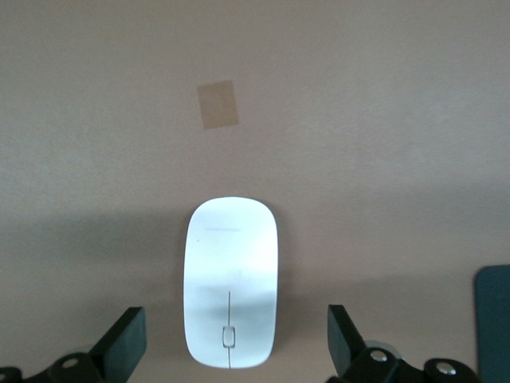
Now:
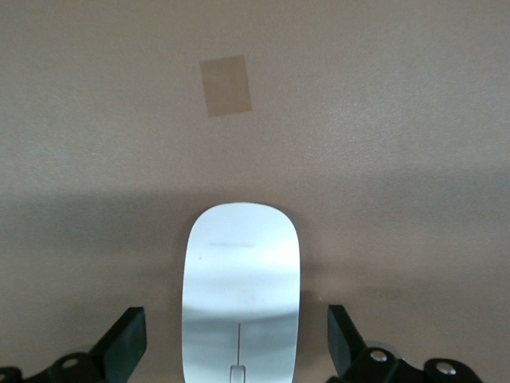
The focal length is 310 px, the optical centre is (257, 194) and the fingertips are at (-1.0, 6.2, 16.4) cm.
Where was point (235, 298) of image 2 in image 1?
[225, 272]
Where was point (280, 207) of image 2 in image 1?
[262, 201]
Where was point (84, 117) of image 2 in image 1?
[105, 131]
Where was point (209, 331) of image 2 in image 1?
[206, 299]
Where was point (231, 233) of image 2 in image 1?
[223, 220]
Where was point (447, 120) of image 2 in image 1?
[395, 129]
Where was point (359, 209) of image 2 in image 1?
[327, 202]
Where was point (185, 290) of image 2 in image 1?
[186, 266]
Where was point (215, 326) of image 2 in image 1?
[211, 296]
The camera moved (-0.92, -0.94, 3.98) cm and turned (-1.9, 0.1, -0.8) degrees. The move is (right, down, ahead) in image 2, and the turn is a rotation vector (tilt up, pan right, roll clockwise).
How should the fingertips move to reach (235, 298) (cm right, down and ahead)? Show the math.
Match in image 1: (225, 272)
Lens distortion: small
Corrected for the turn = (225, 272) rotated by (1.9, -0.1, 0.8) degrees = (224, 261)
Parallax in y = 261 − 298 = -37 px
Pixels from centre = 261 − 194 = 67 px
Depth = (focal length × move down − pixels from centre × move ahead) ÷ parallax = (310 × (-0.94) − 67 × 3.98) ÷ (-37) = (-291.4 − 266.66) ÷ (-37) = -558.06 ÷ (-37) = 15.1 cm
Right of the camera = (x − centre x) × depth ÷ focal length = (235 − 257) × 15.1 ÷ 310 = -1.1 cm
Down from the camera = (y − centre y) × depth ÷ focal length = (298 − 194) × 15.1 ÷ 310 = 5.1 cm
Offset = (right, down, depth) − fingertips = (-1.1, 5.1, 15.1) − (-1.0, 6.2, 16.4) = (-0.1, -1.1, -1.3) cm
Between the fingers? maybe
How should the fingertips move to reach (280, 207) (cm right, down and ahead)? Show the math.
Match in image 1: (262, 201)
Lens distortion: small
Corrected for the turn = (262, 201) rotated by (1.9, -0.1, 0.8) degrees = (261, 191)
Parallax in x = 261 − 280 = -19 px
Pixels from centre = 261 − 257 = 4 px
Depth = (focal length × move right − pixels from centre × move ahead) ÷ parallax = (310 × (-0.92) − 4 × 3.98) ÷ (-19) = (-285.2 − 15.92) ÷ (-19) = -301.12 ÷ (-19) = 15.8 cm
Right of the camera = (x − centre x) × depth ÷ focal length = (280 − 257) × 15.8 ÷ 310 = 1.2 cm
Down from the camera = (y − centre y) × depth ÷ focal length = (207 − 194) × 15.8 ÷ 310 = 0.7 cm
Offset = (right, down, depth) − fingertips = (1.2, 0.7, 15.8) − (-1.0, 6.2, 16.4) = (2.2, -5.5, -0.6) cm
Between the fingers? no
